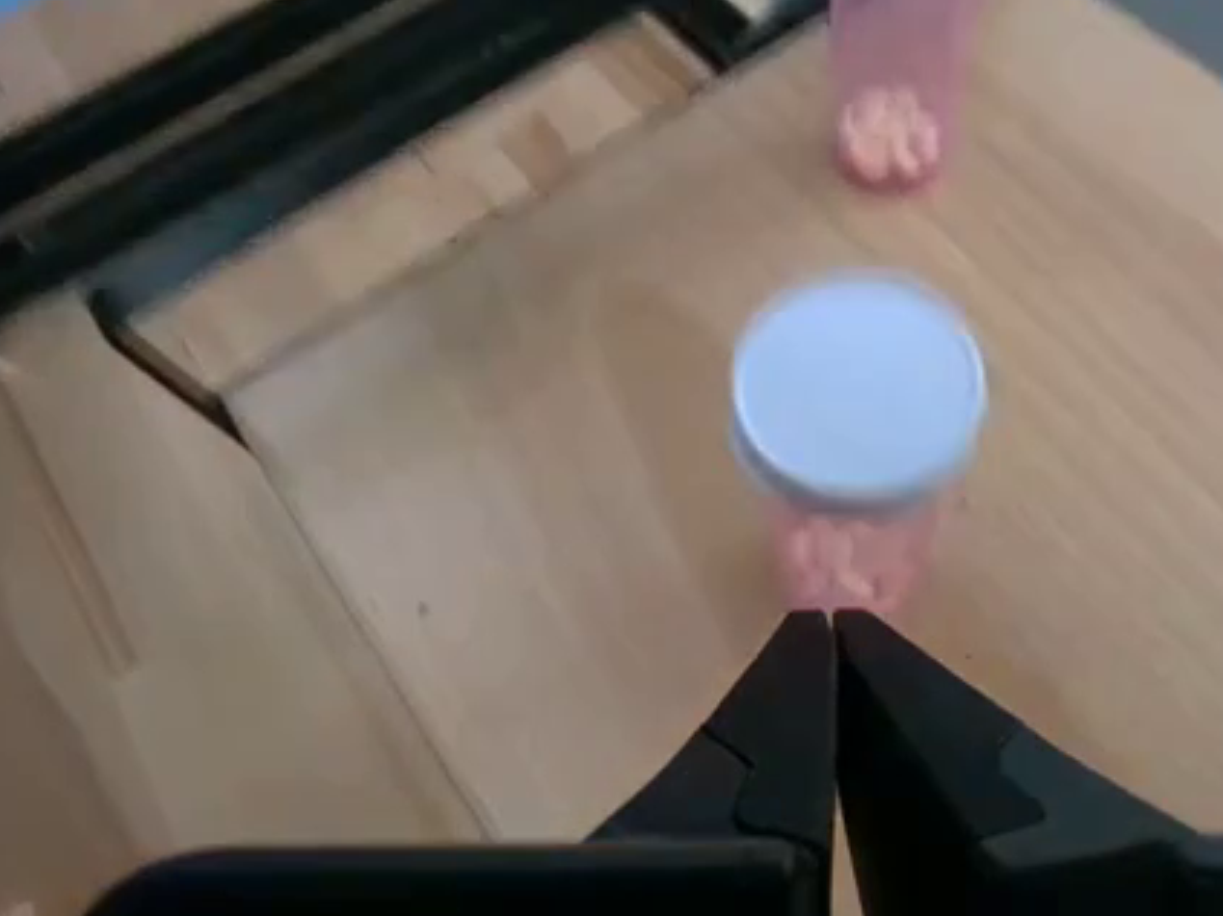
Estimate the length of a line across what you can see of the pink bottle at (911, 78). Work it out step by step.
True span: about 2.3 cm
Endpoints: (837, 78), (958, 78)
Apparent span = 958 - 837 = 121 px
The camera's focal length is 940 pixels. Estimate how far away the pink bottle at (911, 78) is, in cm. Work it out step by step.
Depth = focal length * true span / apparent span = 940 * 2.3 / 121 = 17.9 cm
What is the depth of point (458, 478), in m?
0.164
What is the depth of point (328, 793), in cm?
28.6
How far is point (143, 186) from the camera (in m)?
0.382
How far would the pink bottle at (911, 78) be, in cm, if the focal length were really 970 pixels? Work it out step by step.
Depth = focal length * true span / apparent span = 970 * 2.3 / 121 = 18.4 cm
